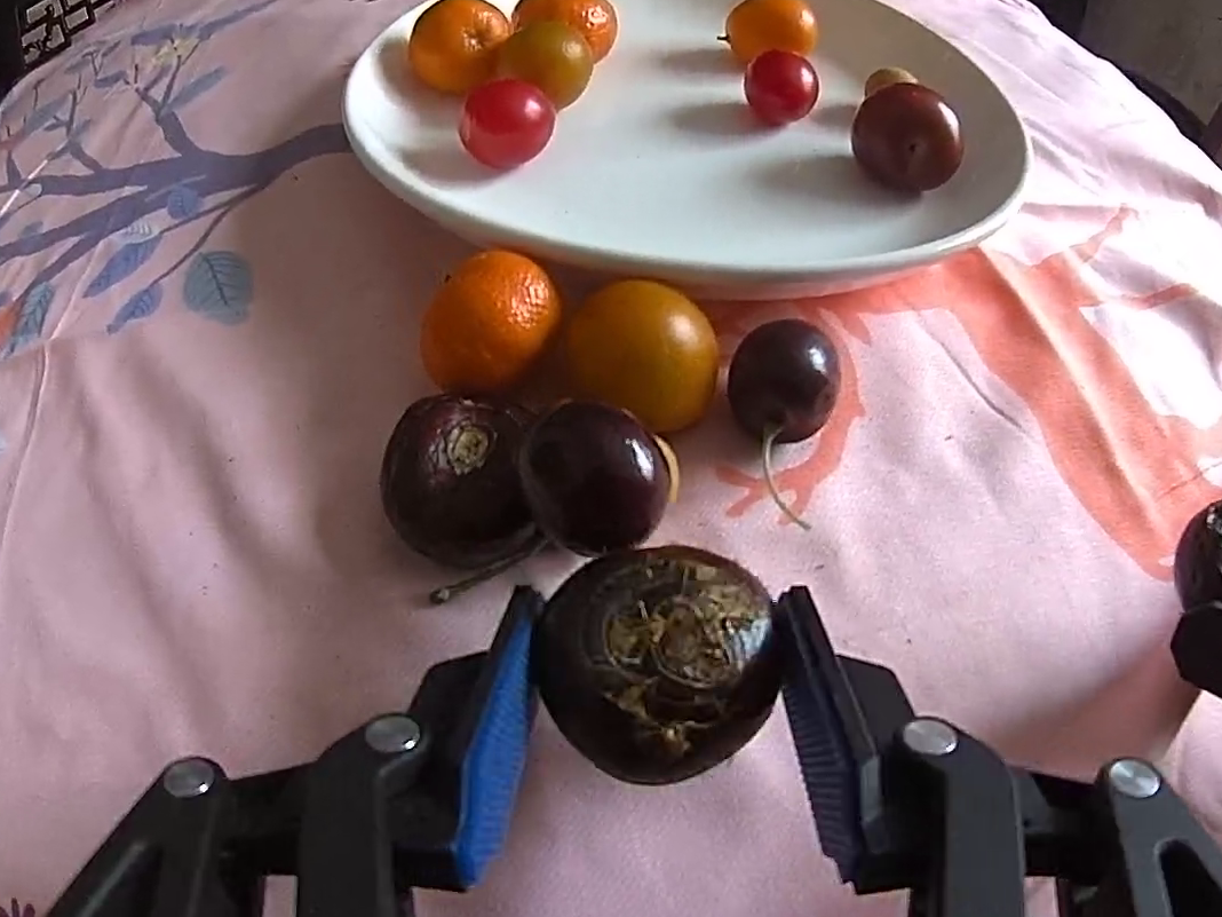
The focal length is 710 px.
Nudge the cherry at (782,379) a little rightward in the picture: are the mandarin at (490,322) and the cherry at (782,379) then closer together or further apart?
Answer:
Further apart
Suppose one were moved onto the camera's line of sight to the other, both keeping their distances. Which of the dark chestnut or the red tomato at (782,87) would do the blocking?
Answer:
The dark chestnut
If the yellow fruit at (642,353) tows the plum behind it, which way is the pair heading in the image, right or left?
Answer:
Left
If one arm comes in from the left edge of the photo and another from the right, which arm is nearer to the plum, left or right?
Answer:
Right
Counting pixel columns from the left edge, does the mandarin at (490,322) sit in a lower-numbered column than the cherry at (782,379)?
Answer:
Yes
